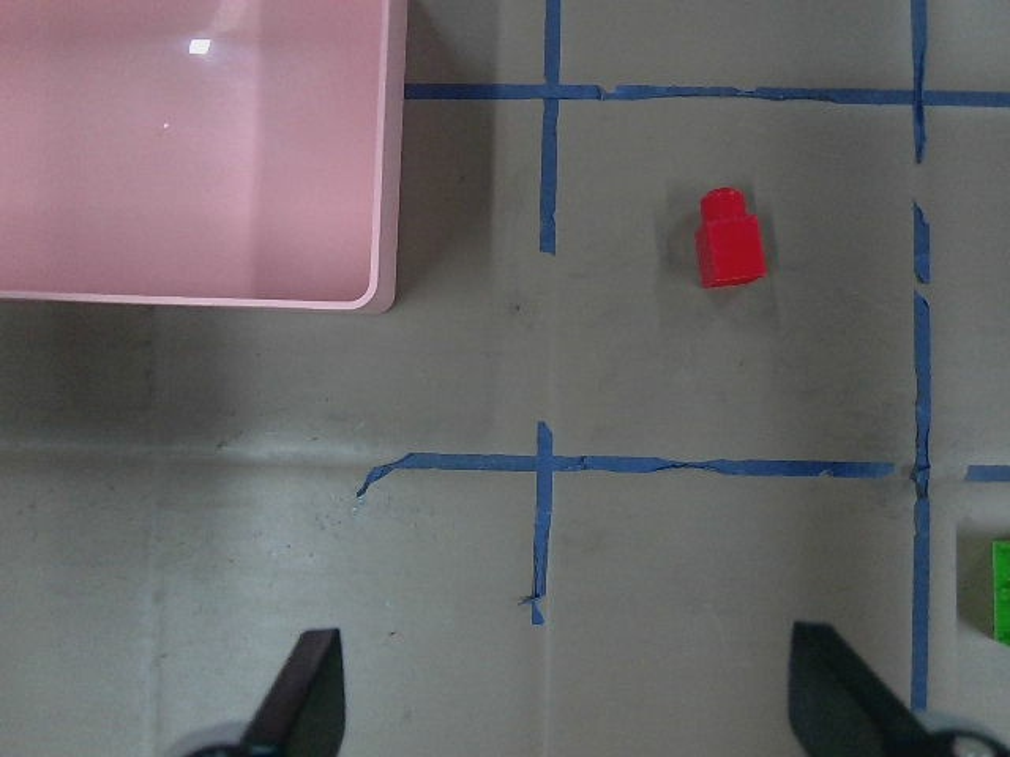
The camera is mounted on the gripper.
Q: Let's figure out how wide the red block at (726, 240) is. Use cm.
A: 3.7cm
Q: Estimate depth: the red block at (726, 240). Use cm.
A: 43.6cm
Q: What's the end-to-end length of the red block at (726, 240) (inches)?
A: 2.5in
